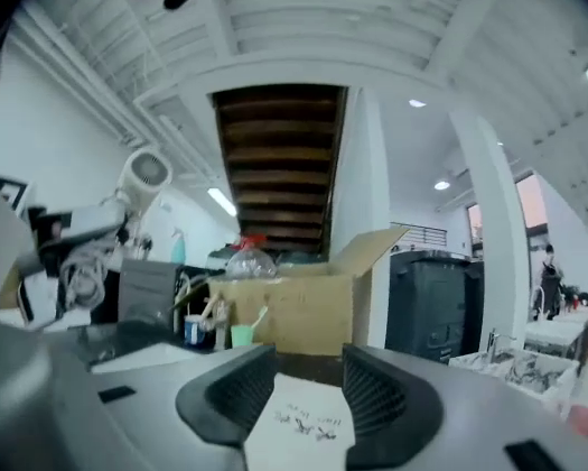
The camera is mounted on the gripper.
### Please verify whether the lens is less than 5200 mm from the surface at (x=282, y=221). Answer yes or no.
Yes.

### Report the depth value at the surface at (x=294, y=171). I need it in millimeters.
1982 mm.

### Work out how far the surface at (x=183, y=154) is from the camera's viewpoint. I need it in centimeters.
201.1 cm.

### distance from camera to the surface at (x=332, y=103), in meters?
1.389 m.

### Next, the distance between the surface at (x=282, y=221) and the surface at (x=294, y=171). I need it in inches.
29.3 in.

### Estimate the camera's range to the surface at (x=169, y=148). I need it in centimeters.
195.7 cm.

